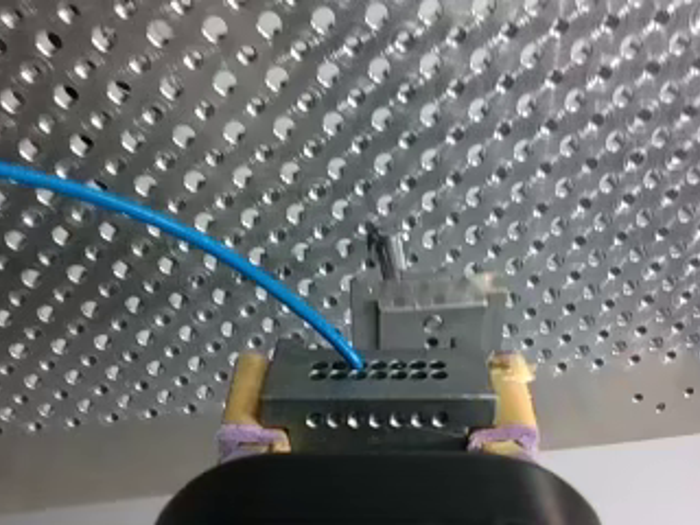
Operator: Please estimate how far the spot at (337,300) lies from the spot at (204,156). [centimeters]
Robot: 9.4 cm
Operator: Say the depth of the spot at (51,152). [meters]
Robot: 0.269 m
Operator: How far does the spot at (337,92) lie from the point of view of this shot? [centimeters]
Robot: 26.4 cm
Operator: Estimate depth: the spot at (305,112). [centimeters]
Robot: 26.8 cm
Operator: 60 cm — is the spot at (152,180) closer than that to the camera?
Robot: Yep
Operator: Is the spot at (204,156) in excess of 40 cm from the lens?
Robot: Nope
